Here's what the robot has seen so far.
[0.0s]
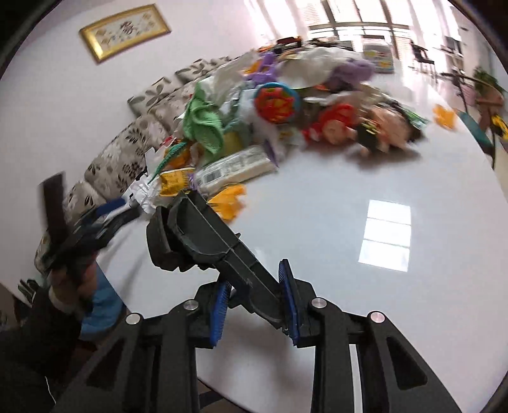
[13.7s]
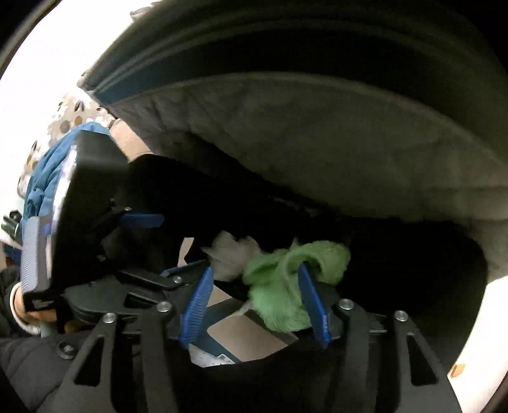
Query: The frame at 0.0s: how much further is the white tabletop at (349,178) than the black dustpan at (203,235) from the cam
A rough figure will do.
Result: 108 mm
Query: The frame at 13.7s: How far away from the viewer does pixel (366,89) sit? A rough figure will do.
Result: 68 mm
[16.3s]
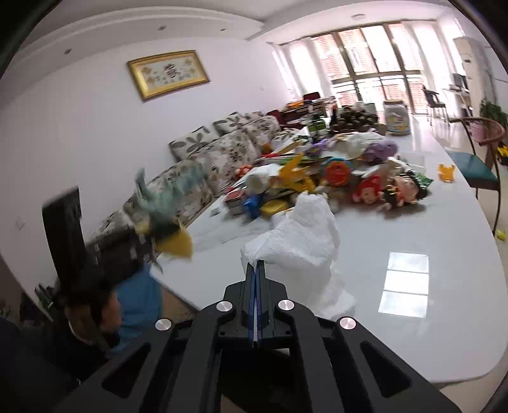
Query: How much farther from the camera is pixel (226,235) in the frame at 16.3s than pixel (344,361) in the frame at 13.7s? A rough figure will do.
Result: 446 mm
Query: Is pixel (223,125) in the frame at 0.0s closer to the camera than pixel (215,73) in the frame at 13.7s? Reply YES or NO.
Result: NO
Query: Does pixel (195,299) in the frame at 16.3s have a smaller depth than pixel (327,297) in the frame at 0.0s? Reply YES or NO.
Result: NO
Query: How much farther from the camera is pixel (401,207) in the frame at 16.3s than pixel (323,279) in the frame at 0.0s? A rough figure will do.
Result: 167 mm
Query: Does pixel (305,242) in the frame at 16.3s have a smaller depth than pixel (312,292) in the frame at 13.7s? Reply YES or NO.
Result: NO
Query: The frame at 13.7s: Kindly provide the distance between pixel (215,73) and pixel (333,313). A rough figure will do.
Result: 152 mm
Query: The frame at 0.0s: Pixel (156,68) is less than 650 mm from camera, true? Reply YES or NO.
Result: NO
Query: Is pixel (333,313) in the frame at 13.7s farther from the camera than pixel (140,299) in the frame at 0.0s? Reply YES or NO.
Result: NO
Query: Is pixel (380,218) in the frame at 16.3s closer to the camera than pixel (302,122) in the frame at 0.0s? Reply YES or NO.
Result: NO
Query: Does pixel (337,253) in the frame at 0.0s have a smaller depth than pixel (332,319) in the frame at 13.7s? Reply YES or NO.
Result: NO
